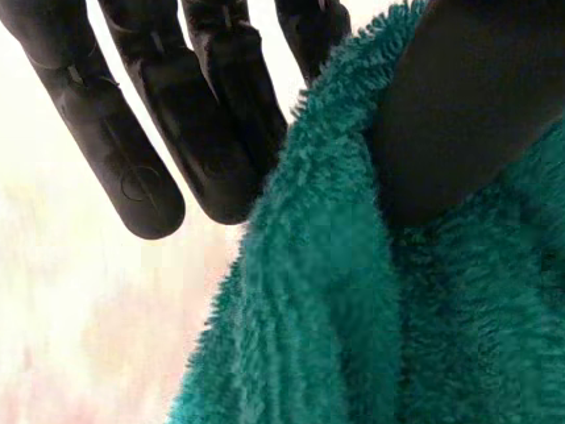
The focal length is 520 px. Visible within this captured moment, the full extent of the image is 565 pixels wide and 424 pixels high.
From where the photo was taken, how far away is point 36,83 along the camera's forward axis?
21.45 inches

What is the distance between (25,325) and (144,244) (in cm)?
13.4

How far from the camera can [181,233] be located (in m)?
0.52

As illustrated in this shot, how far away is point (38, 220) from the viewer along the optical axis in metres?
0.51

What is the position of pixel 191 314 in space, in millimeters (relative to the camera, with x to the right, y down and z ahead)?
(-88, 99, 498)

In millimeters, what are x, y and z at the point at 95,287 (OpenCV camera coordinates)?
(-181, 74, 500)

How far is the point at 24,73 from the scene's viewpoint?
547 millimetres

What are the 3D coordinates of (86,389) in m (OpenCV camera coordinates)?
(-0.183, 0.166, 0.478)

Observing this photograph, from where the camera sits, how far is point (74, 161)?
1.732 ft

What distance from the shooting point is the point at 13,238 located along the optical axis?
1.665 feet

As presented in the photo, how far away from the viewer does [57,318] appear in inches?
19.37

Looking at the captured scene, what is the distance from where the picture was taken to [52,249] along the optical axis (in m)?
0.51

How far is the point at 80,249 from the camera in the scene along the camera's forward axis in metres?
0.51
